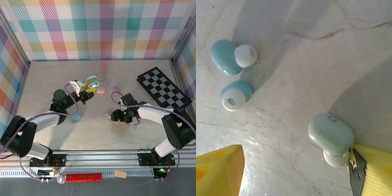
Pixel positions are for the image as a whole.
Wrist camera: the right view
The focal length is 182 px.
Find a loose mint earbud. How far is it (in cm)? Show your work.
Location: (330, 134)
Endpoints: (317, 114), (348, 158)
Size in the image = √((348 - 317)² + (158 - 114)²) = 54 px
Real size ≈ 2.6 cm
Distance = focal length · real size / size in the image = 182 · 2.6 / 54 = 8.8 cm
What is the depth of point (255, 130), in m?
0.122
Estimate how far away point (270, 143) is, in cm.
11.9
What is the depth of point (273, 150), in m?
0.119
